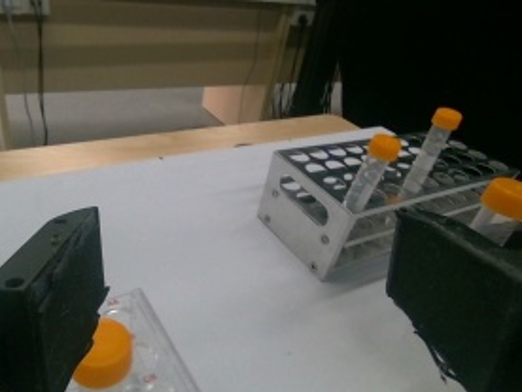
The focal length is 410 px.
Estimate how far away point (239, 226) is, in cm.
39.8
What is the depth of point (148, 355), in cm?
19.0
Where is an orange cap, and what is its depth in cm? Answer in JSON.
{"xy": [103, 370], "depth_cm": 12.6}
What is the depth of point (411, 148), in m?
0.420
